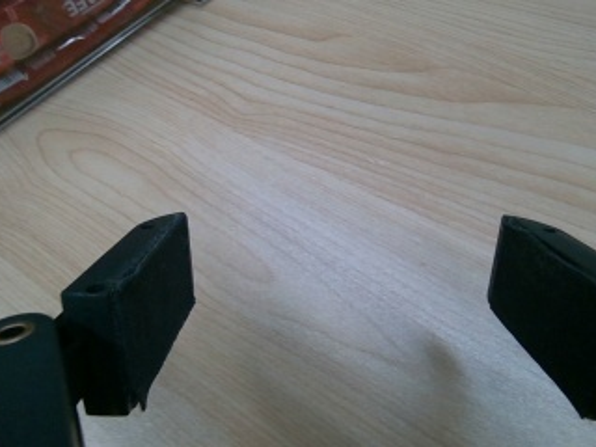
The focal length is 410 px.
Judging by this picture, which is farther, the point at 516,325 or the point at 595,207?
the point at 595,207

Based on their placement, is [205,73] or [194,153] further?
[205,73]

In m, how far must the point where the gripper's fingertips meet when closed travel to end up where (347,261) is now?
0.02

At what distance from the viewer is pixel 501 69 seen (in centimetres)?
18.7

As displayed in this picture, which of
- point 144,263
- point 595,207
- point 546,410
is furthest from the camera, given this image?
point 595,207

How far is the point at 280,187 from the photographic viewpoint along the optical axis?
0.15 meters

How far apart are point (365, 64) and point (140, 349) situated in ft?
0.55

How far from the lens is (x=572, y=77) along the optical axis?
182mm

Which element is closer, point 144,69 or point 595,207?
point 595,207

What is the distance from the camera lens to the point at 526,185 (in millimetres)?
149

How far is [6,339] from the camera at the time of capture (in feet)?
0.21

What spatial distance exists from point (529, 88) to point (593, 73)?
0.111 ft

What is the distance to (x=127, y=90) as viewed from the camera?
189 mm

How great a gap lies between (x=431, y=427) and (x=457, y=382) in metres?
0.01

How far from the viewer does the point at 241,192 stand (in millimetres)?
153

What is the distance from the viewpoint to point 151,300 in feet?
0.26

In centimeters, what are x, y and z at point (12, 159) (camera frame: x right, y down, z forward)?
(-11.8, -2.6, 16.8)

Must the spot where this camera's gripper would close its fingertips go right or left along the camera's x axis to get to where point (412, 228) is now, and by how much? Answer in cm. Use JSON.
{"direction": "right", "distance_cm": 2.9}

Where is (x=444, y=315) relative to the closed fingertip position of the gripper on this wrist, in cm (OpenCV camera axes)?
(3.4, 2.0, 1.1)

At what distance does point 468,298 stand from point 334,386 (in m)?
0.05

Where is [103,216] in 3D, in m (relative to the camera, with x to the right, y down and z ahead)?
(-0.072, -0.002, 0.150)

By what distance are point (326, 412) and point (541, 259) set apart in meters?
0.07

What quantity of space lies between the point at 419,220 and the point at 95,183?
124mm

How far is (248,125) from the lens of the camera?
17.2cm

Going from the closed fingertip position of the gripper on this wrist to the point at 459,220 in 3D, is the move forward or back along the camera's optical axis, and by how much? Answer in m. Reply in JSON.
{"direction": "forward", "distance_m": 0.030}

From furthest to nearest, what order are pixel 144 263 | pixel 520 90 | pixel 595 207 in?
pixel 520 90 > pixel 595 207 > pixel 144 263

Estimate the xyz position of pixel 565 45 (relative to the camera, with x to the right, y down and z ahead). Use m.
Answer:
(0.132, -0.088, 0.196)
